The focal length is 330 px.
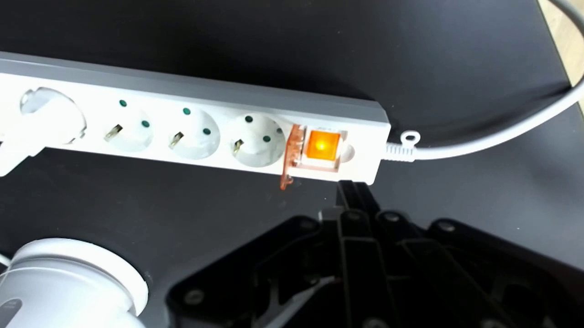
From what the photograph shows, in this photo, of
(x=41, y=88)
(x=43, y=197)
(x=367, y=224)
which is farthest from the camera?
(x=43, y=197)

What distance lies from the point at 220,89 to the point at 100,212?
0.176m

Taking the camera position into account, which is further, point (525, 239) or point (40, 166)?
point (525, 239)

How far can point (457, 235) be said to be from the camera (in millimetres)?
115

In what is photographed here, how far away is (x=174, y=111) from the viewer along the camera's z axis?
0.209 metres

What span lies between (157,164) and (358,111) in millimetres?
166

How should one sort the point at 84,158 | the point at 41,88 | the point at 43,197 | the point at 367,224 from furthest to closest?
1. the point at 43,197
2. the point at 84,158
3. the point at 41,88
4. the point at 367,224

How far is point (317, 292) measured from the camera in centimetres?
9.1

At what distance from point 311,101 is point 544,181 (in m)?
0.207

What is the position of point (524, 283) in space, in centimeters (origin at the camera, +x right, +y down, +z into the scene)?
(6.8, 3.5, 9.9)

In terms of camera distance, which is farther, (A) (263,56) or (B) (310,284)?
(A) (263,56)

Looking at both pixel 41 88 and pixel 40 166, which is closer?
pixel 41 88

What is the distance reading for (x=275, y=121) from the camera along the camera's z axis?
0.688 feet

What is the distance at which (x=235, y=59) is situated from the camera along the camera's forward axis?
0.225 meters

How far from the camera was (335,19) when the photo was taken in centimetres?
21.0

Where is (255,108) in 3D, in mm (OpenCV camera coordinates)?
(-24, -35, 207)

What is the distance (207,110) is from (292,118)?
53 millimetres

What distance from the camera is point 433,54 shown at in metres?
0.220

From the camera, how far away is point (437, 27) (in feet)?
0.694

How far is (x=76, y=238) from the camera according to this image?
1.048 feet

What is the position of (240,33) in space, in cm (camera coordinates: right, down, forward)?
(-3.5, -8.5, 21.6)

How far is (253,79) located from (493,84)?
0.543 feet

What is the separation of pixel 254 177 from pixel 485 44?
19.0 centimetres
